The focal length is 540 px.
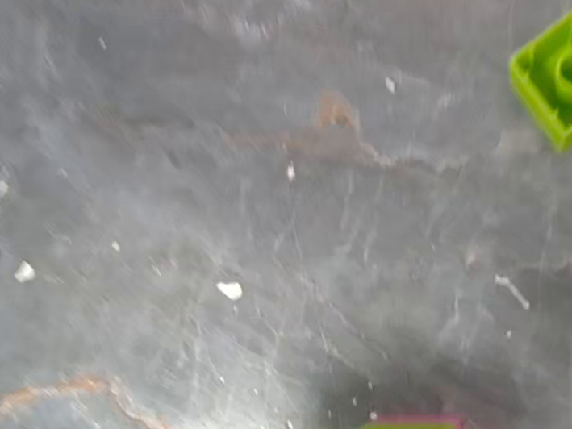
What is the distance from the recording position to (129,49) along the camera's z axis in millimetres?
283

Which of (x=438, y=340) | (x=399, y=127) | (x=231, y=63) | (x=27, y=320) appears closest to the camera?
(x=438, y=340)

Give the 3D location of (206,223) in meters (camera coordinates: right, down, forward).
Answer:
(-0.034, 0.005, 0.248)

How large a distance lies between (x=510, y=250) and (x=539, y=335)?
31 mm

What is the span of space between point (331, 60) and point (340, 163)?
0.140 ft

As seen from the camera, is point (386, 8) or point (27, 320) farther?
point (27, 320)

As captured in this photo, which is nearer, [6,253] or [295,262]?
[295,262]

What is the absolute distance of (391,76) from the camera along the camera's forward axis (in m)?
0.23

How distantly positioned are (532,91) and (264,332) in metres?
0.13

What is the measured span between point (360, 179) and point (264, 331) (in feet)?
0.23

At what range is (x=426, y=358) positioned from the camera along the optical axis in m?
0.20

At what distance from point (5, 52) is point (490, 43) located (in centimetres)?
25.3

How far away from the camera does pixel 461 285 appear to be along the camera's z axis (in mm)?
198

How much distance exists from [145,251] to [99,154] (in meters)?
0.05

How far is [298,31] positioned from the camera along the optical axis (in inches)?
9.70

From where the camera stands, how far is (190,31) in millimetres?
270

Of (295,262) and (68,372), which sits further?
(68,372)

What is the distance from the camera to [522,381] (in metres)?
0.18

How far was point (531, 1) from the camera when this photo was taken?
20.8 cm

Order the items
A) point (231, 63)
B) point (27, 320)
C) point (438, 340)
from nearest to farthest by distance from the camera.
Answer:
point (438, 340), point (231, 63), point (27, 320)

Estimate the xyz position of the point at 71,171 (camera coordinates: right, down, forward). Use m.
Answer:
(-0.105, -0.018, 0.285)

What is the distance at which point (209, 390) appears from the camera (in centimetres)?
23.2

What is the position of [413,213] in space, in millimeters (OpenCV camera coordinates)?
(51, 0, 210)
